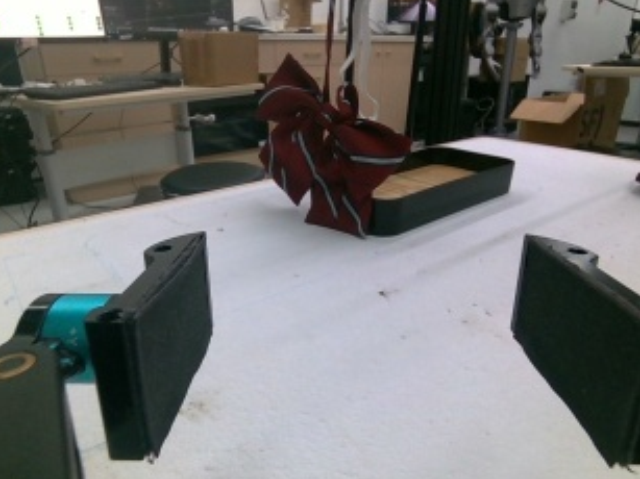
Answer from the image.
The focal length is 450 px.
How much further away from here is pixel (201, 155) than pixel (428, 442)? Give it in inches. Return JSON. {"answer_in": 100.4}
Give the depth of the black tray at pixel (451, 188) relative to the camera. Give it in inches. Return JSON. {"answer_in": 15.1}
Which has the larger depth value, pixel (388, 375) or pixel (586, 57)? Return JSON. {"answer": "pixel (586, 57)"}
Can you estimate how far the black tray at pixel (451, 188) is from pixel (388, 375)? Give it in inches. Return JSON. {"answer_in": 8.8}
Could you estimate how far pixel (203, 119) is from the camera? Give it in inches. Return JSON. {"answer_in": 95.0}
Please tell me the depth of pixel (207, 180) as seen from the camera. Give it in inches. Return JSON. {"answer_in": 50.9}
